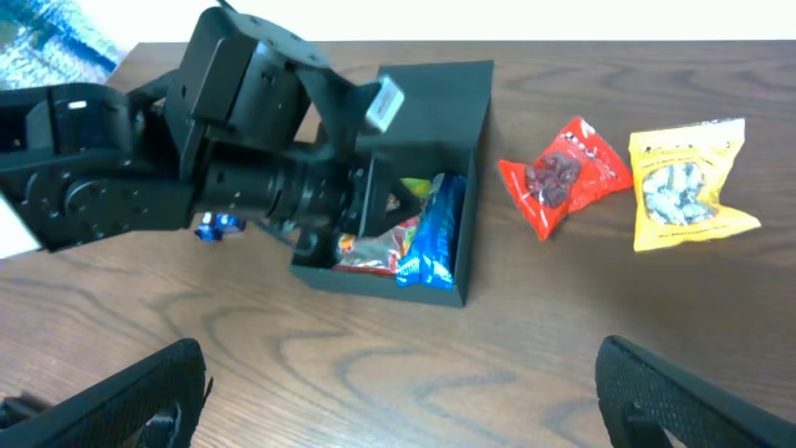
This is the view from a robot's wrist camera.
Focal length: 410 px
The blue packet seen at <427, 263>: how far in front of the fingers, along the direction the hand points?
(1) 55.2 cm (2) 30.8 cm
(2)
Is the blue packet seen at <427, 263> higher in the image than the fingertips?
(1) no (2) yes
(2)
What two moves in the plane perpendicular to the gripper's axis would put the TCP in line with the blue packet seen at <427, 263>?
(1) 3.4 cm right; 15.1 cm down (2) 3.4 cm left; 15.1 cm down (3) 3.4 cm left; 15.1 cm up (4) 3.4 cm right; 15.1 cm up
(1)
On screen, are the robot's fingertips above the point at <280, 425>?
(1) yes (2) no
(1)
